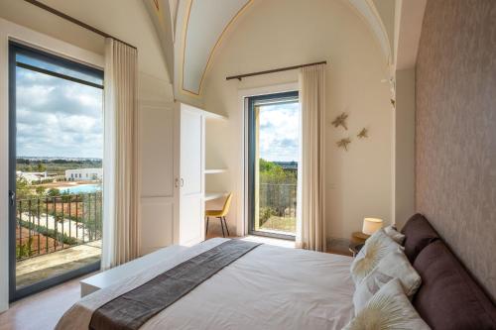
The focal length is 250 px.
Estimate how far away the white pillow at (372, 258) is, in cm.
151.0
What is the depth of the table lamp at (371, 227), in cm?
293.8
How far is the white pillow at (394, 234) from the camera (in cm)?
167.4
